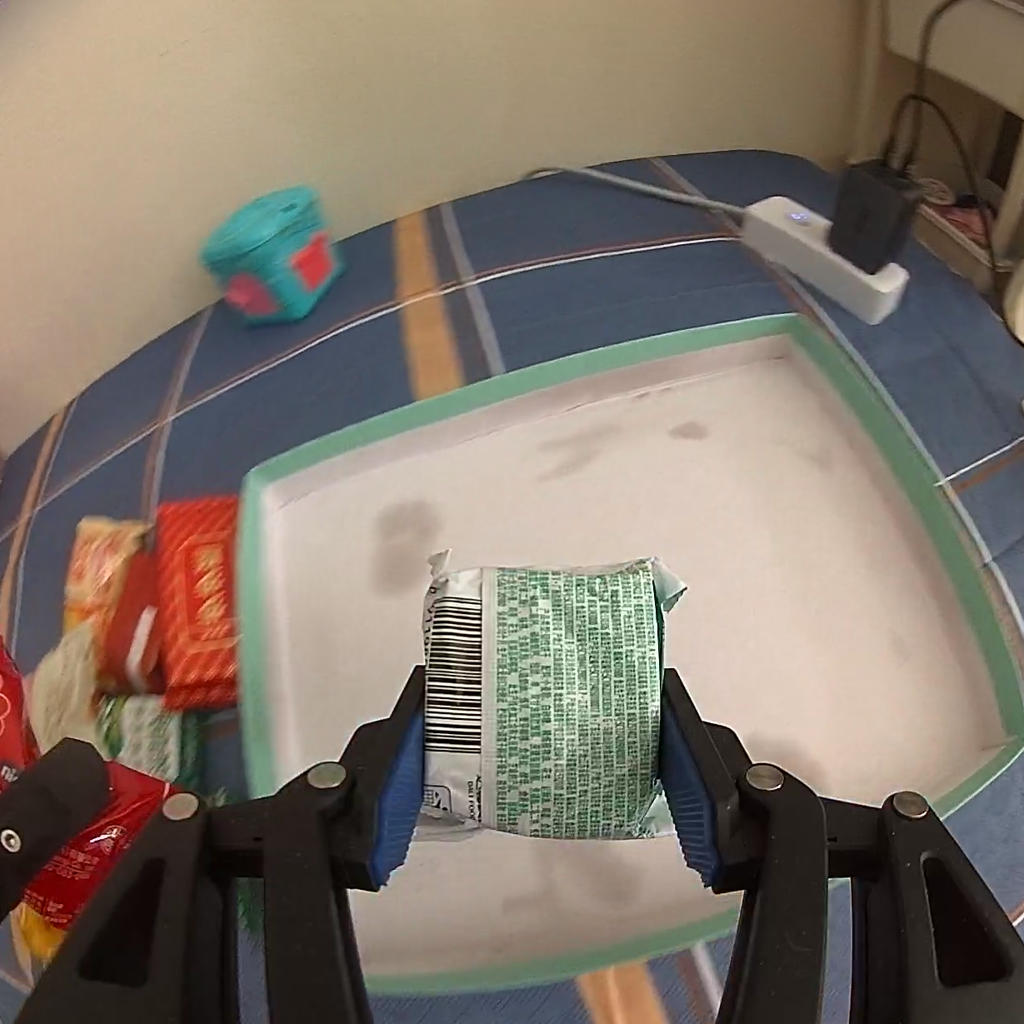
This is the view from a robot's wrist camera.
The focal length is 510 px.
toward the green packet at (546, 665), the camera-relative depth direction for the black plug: closer
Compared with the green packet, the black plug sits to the right in the photo.
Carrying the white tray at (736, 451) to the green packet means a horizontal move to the left in the frame.
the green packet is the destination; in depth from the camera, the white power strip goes closer
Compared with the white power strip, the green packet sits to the left in the photo.
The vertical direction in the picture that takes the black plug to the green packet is down.
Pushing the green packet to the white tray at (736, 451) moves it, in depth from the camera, farther
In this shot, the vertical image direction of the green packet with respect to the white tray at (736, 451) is down.
